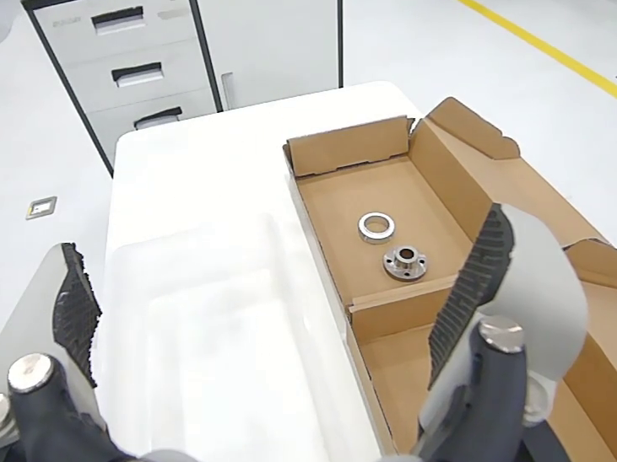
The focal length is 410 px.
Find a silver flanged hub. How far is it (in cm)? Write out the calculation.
Pixel: (405, 264)
Opposite edges: (383, 263), (426, 263)
Span in pixels = 426 - 383 = 43 px
Physical span ≈ 5.6 cm
Depth = focal length · physical span / span in pixels = 410 · 5.6 / 43 = 53.4 cm
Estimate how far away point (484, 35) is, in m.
2.473
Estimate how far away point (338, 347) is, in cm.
46.3
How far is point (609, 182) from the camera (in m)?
1.538
